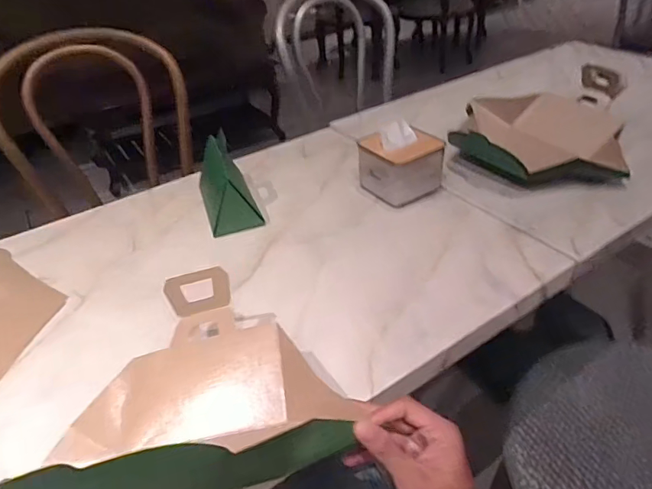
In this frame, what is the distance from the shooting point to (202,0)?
2.415 meters

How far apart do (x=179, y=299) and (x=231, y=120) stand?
94.90 inches

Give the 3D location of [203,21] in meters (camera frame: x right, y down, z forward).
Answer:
(-0.659, -1.204, 2.488)

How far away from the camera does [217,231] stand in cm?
72.1

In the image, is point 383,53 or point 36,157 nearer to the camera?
point 36,157

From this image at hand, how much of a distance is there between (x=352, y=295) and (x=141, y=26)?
8.125 feet

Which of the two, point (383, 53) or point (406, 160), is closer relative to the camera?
point (406, 160)

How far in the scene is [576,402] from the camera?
2.279 ft

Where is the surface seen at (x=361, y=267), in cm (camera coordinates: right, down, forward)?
(4.9, 3.1, 64.3)

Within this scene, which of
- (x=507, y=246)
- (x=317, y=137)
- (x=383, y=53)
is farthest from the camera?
(x=383, y=53)

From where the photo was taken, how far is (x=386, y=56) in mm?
1369

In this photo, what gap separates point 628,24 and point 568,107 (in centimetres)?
152.5

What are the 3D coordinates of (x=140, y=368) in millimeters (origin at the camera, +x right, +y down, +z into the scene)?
(-196, 131, 487)

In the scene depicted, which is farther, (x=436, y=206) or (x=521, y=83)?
(x=521, y=83)

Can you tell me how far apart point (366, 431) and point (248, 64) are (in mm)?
2517

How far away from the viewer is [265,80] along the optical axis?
8.472 ft

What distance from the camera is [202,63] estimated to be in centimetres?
261.1

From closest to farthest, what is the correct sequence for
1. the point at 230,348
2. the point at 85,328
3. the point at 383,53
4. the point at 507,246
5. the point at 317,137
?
the point at 230,348, the point at 85,328, the point at 507,246, the point at 317,137, the point at 383,53

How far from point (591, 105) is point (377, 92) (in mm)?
688

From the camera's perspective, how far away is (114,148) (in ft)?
7.360

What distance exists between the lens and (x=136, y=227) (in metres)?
0.751

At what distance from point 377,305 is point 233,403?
0.223 metres

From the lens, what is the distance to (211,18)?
247.2 cm
